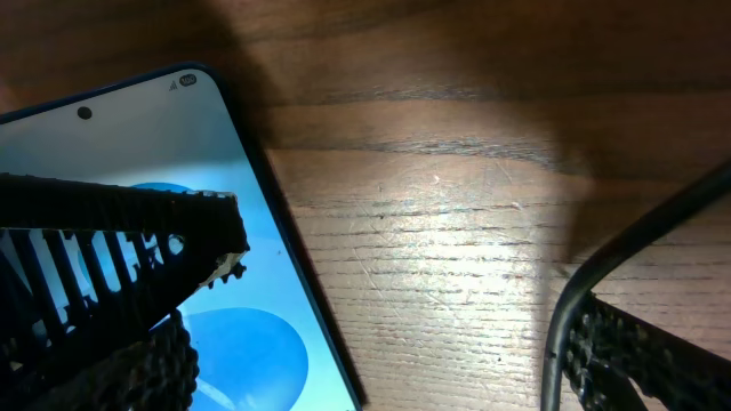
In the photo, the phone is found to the left of the gripper.
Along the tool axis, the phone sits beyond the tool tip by 5.5 cm.
